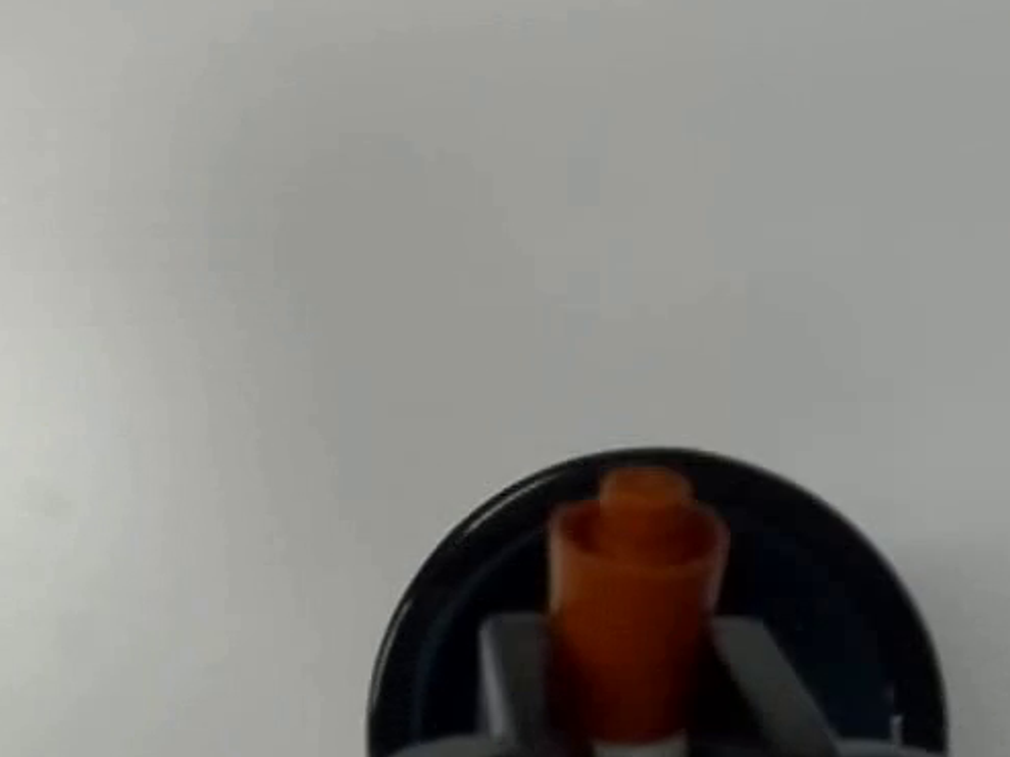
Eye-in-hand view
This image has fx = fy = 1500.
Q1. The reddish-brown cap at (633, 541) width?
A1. 0.7 in.

